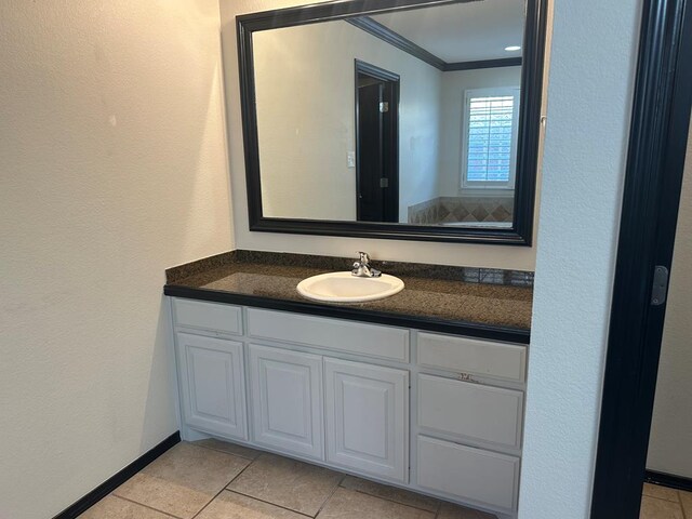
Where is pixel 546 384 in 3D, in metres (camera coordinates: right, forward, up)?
(0.38, 0.95, -0.24)

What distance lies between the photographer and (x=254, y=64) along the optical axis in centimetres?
238

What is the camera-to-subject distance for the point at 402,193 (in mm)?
2223

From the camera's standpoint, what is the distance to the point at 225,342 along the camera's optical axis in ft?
7.07

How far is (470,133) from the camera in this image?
6.65 ft

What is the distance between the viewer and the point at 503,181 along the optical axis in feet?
6.55

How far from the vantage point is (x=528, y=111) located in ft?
6.21

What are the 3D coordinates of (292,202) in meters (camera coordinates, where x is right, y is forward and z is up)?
(-0.26, 2.47, 0.28)

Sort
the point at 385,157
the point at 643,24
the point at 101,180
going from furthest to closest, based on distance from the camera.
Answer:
the point at 385,157, the point at 101,180, the point at 643,24

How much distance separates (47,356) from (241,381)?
0.74 meters

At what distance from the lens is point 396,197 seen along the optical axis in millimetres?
2242

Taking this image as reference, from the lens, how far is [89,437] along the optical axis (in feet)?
6.32

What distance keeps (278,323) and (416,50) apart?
1268 mm

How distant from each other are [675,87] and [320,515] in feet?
5.82

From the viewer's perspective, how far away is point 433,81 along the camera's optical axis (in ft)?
6.77

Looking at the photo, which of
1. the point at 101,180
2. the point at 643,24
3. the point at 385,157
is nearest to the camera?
the point at 643,24

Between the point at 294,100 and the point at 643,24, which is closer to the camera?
the point at 643,24

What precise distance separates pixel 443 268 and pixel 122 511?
1.61 meters

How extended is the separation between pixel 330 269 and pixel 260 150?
27.0 inches

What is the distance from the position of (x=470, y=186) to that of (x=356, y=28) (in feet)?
2.83

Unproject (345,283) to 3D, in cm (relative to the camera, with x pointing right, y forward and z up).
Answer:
(0, 223, -11)

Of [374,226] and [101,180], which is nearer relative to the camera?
[101,180]
